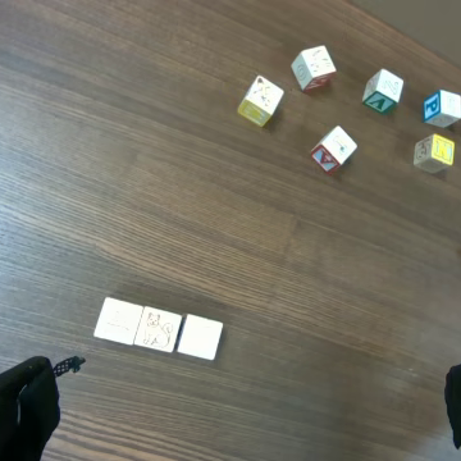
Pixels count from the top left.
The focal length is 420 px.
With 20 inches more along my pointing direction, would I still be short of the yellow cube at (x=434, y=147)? no
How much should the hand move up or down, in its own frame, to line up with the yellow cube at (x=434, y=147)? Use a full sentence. The gripper's vertical error to the yellow cube at (x=434, y=147), expressed in its own frame, is 1.8 inches down.
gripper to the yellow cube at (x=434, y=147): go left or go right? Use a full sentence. For alignment with the yellow cube at (x=434, y=147), the direction of travel is right.
